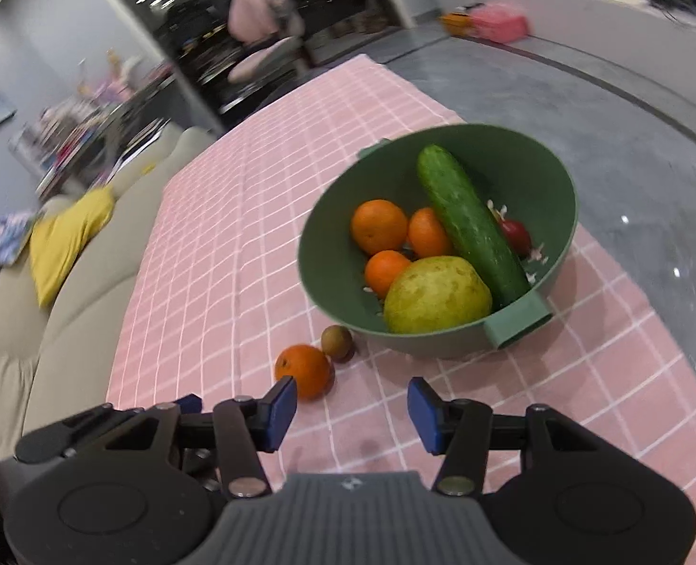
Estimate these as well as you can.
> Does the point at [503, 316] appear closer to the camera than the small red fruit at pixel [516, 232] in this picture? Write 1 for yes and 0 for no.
1
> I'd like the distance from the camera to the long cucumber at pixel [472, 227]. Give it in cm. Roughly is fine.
23 centimeters
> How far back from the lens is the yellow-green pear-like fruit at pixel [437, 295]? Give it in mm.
202 millimeters
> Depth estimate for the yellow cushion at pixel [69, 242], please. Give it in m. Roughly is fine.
0.98 meters
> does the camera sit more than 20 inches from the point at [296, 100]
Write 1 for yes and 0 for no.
1
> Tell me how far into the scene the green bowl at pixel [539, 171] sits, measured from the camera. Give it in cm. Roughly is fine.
22 centimeters
